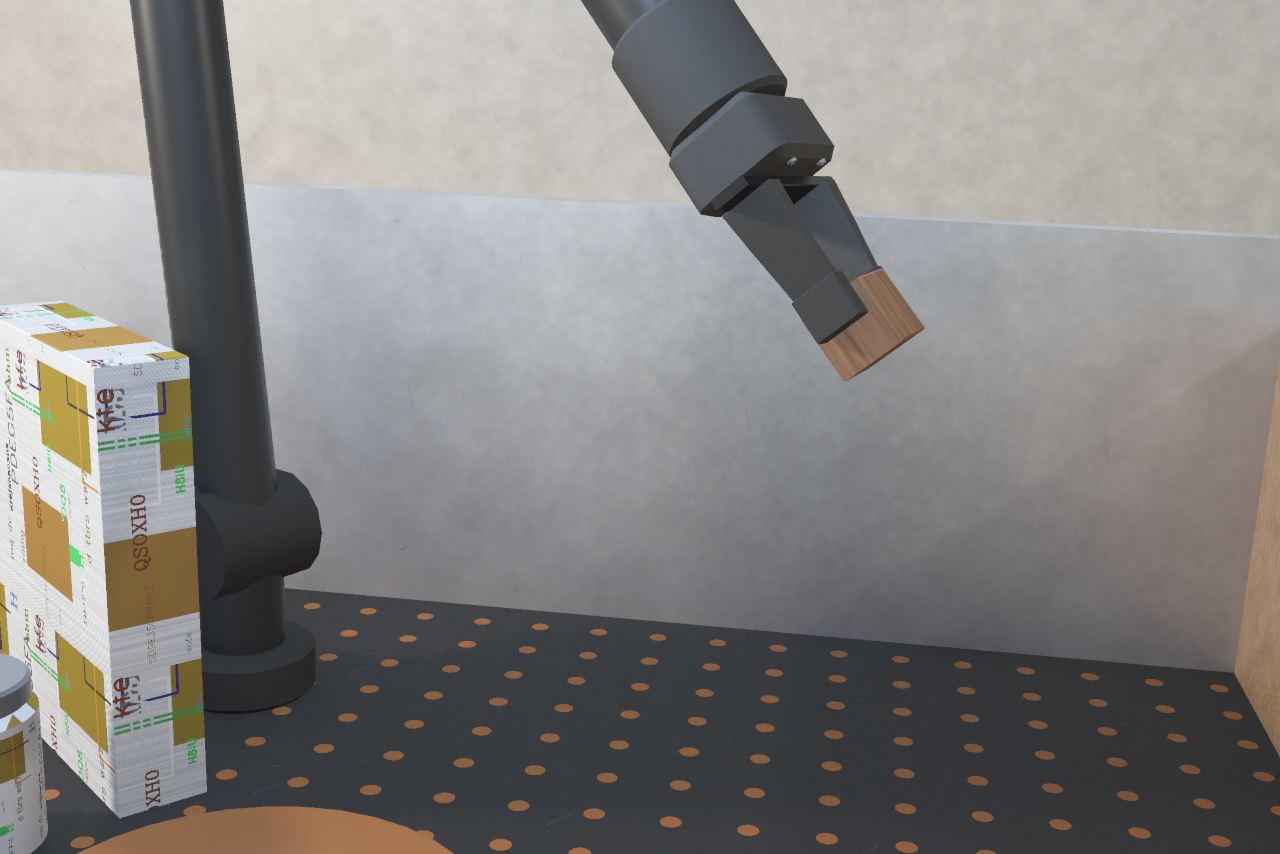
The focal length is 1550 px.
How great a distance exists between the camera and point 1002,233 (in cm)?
111.2

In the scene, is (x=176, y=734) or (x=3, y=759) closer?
(x=3, y=759)

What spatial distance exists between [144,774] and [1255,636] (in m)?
0.765

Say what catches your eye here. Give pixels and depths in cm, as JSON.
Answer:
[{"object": "box", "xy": [102, 550], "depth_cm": 86.2}]

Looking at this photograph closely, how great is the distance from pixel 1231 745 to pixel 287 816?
0.625 metres

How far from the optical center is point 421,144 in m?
2.944

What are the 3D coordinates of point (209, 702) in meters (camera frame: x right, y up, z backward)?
(-0.288, -0.185, -1.037)

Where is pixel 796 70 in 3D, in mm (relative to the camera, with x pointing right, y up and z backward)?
(294, 670, -2912)

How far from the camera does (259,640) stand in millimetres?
1053

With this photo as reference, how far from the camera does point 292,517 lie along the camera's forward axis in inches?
41.21

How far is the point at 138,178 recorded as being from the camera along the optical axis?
1199 millimetres

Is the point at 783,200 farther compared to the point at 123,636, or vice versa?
the point at 123,636

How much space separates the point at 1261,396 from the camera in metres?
1.114

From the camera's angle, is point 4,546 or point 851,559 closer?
point 4,546

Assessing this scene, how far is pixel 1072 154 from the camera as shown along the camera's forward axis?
9.696 feet

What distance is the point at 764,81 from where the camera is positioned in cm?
72.1

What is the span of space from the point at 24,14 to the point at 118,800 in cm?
236.4

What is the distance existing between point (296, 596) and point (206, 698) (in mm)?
220
